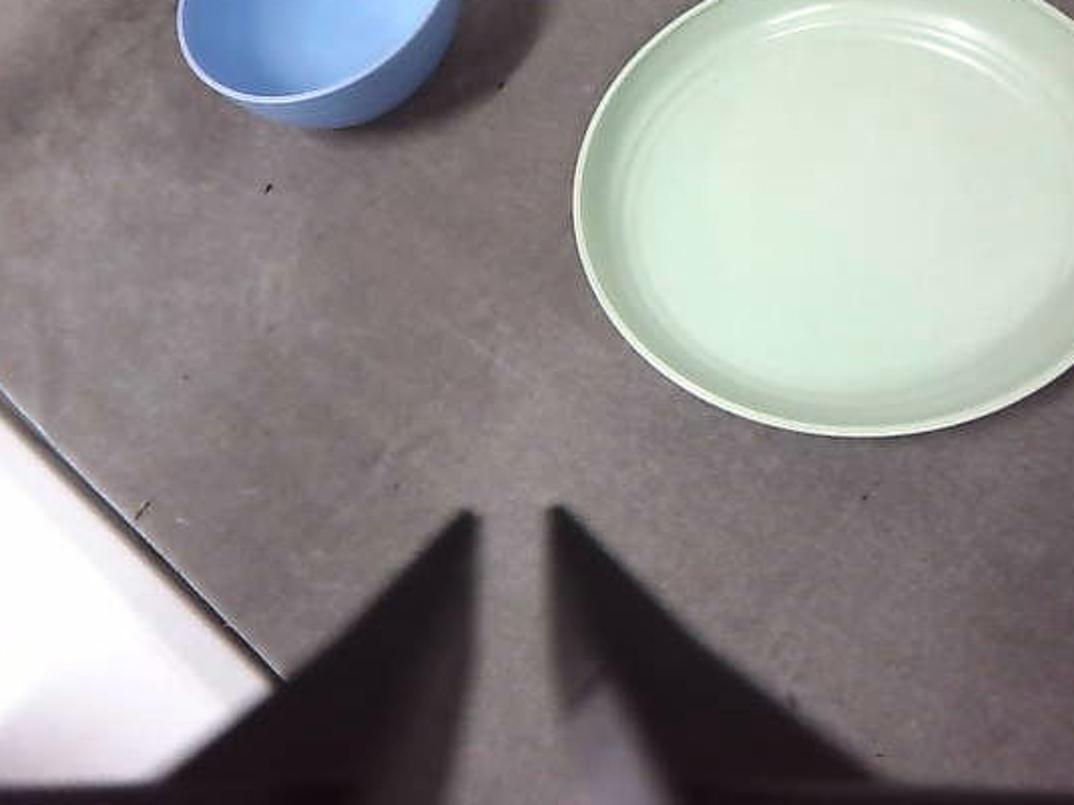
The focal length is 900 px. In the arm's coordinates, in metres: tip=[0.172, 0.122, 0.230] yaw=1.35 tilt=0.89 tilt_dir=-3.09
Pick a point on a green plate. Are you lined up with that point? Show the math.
Green plate: pixel (858, 177)
Spot straight below the gripper: (700, 689)
Error right in the image ≈ 0.078 m
Error up in the image ≈ 0.183 m
Image right, in the arm's axes = (cos(yaw), sin(yaw)) = (cos(1.35), sin(1.35)) = (0.219, 0.976)
Image up, in the arm's axes = (-sin(yaw), cos(yaw)) = (-0.976, 0.219)
Move = error right · image right + error up · image up = 0.078 · (0.219, 0.976) + 0.183 · (-0.976, 0.219) = (-0.162, 0.116) m
Target = tip + move = (0.172, 0.122) + (-0.162, 0.116) = (0.010, 0.238) m
Length of the move = √((-0.162)² + 0.116²) = 0.199 m
Lined up (within 0.02 m)? 0.199 ≥ 0.02, so no
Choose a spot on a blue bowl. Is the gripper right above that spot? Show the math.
Blue bowl: pixel (318, 11)
Spot straight below the gripper: (700, 689)
Error right in the image ≈ -0.163 m
Error up in the image ≈ 0.323 m
Image right, in the arm's axes = (cos(yaw), sin(yaw)) = (cos(1.35), sin(1.35)) = (0.219, 0.976)
Image up, in the arm's axes = (-sin(yaw), cos(yaw)) = (-0.976, 0.219)
Move = error right · image right + error up · image up = -0.163 · (0.219, 0.976) + 0.323 · (-0.976, 0.219) = (-0.351, -0.088) m
Target = tip + move = (0.172, 0.122) + (-0.351, -0.088) = (-0.179, 0.034) m
Length of the move = √((-0.351)² + (-0.088)²) = 0.362 m
Lined up (within 0.02 m)? 0.362 ≥ 0.02, so no
